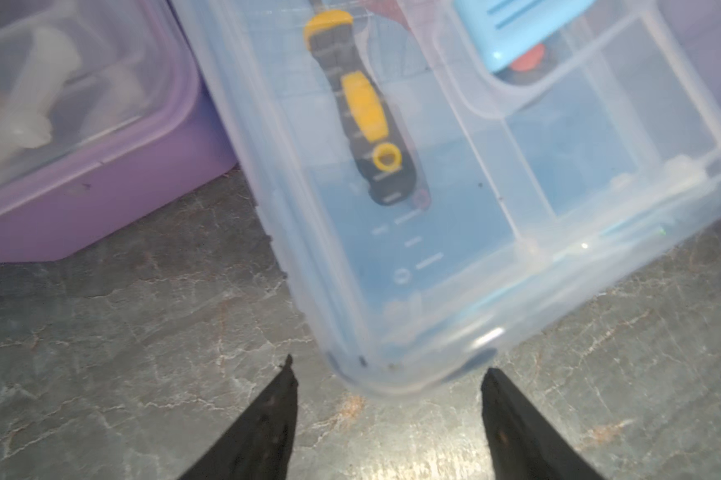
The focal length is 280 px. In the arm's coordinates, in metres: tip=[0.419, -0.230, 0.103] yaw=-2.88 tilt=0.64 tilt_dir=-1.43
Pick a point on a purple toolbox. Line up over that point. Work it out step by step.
Purple toolbox: at (106, 138)
Spot straight below the gripper: (371, 335)
Offset right in the image ≈ -0.107 m
Offset up in the image ≈ 0.086 m
Image right, in the arm's axes = (cos(yaw), sin(yaw)) = (cos(-2.88), sin(-2.88)) = (-0.966, -0.259)
Image up, in the arm's axes = (-sin(yaw), cos(yaw)) = (0.259, -0.966)
Move = offset right × image right + offset up × image up = -0.107 × (-0.966, -0.259) + 0.086 × (0.259, -0.966) = (0.126, -0.055) m
Target = tip + move = (0.419, -0.230) + (0.126, -0.055) = (0.545, -0.285) m
Length of the move = √(0.126² + (-0.055)²) = 0.137 m
Lined up before moving (within 0.02 m)? 0.137 ≥ 0.02, so no
